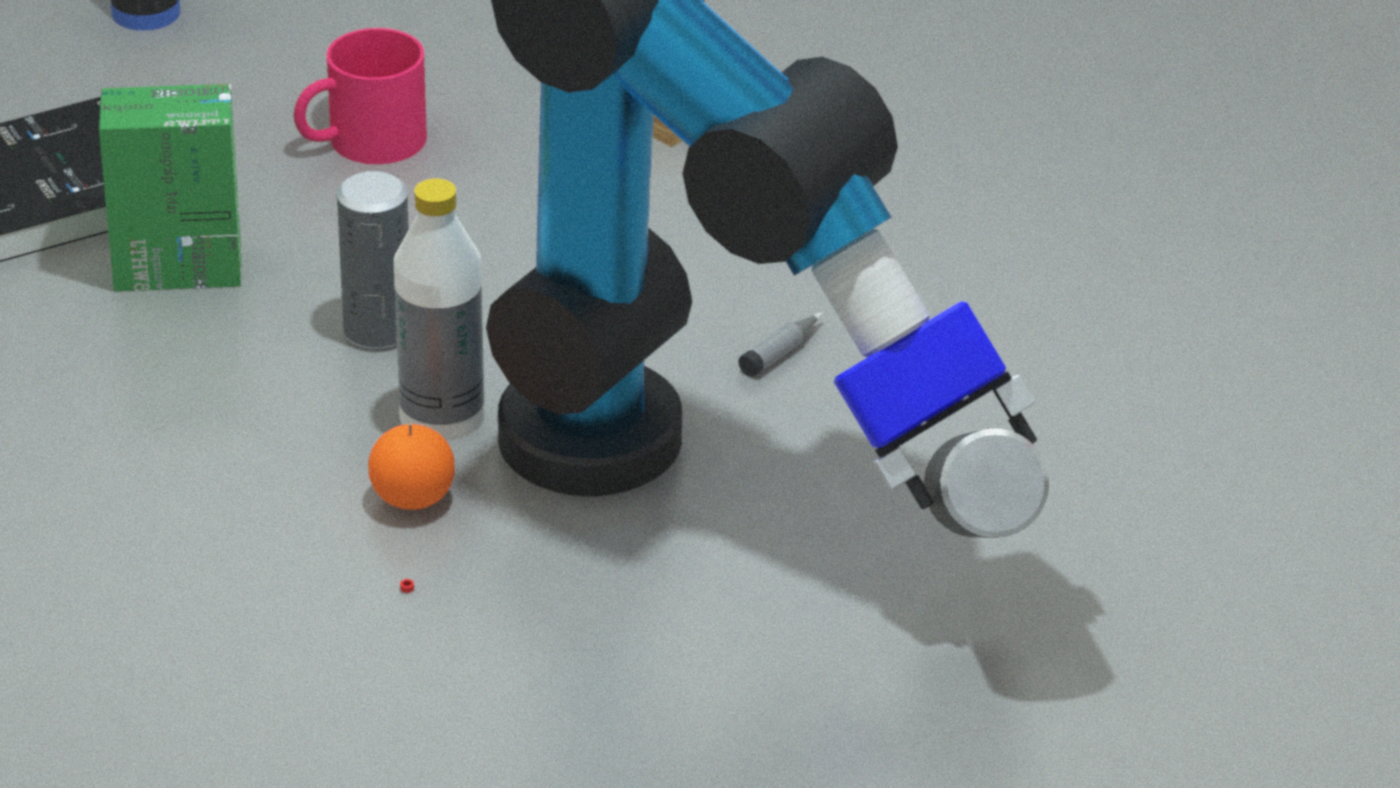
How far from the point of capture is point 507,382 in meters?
3.106

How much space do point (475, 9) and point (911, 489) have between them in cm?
88.9

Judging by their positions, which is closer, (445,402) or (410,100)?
(445,402)

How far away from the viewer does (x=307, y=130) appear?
3.322 m

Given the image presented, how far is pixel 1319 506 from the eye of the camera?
9.829ft

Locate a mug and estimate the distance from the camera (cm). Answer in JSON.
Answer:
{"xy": [371, 97], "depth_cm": 330.4}

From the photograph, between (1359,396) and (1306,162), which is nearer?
(1359,396)

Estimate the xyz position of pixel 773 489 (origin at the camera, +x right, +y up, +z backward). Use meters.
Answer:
(0.054, -0.070, -3.004)

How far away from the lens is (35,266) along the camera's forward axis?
3.221m

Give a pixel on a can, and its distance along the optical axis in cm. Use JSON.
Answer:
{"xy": [370, 255], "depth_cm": 308.0}

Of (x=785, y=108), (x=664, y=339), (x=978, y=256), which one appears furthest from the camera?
(x=978, y=256)

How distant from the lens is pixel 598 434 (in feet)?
9.817

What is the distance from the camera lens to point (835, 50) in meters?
3.493

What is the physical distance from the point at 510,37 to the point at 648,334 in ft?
0.884

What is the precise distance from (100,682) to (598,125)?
0.515 meters

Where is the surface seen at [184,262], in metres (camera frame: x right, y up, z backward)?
(-0.401, 0.102, -3.183)

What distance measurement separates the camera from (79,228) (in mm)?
3246

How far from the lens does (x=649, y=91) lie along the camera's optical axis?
2.790m

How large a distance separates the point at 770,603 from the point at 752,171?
12.76 inches
